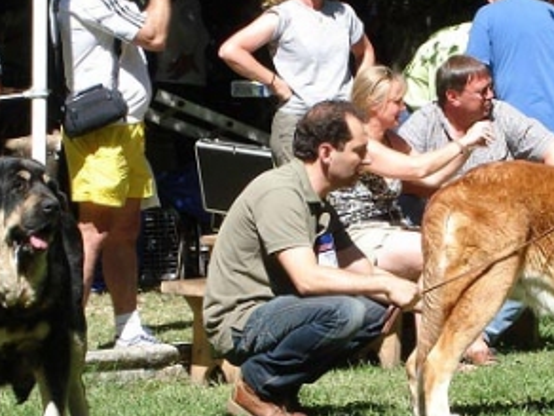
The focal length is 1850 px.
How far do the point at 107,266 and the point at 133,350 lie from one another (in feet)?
1.53

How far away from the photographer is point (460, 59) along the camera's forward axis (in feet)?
31.3

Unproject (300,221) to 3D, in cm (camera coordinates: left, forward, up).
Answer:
(-10, 775, -6)

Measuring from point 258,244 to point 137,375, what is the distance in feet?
6.81

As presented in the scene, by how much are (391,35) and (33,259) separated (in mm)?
7626

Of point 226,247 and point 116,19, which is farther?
point 116,19

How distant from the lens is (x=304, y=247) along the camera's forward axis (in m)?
7.74

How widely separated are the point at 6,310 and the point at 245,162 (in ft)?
12.9

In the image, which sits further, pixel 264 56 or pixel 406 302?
pixel 264 56

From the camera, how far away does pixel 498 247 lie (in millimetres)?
7756

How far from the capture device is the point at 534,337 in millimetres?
10571

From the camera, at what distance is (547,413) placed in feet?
26.1

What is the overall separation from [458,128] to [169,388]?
2.03 metres

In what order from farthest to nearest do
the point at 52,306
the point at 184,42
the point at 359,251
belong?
the point at 184,42, the point at 359,251, the point at 52,306

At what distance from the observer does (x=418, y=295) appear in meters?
7.71

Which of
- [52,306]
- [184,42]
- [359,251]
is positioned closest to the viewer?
[52,306]

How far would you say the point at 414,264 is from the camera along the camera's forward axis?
380 inches

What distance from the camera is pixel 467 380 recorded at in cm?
913

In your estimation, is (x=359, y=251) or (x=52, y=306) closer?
(x=52, y=306)

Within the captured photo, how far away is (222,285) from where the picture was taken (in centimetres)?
800

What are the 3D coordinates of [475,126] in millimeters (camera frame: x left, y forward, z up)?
(-1006, 9386, 414)

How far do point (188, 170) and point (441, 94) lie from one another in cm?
415

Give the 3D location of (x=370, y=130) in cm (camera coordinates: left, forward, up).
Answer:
(-47, 928, 39)
